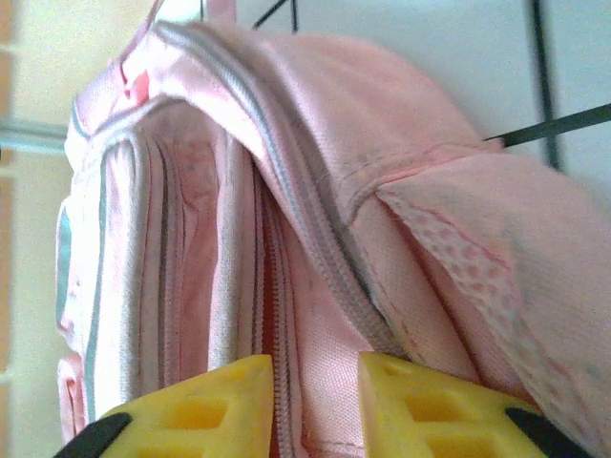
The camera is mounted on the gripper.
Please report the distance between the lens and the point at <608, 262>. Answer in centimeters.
I'd say 6.7 centimeters.

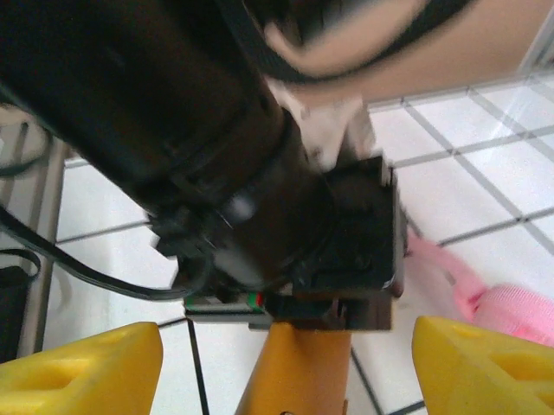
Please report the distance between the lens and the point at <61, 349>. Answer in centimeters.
I'd say 7.4 centimeters.

